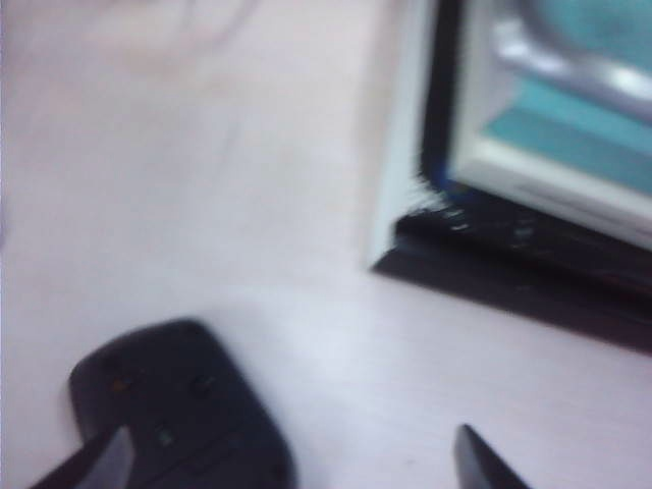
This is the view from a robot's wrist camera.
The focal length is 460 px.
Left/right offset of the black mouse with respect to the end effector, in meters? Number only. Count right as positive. -0.054
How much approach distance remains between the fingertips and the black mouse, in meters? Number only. 0.059
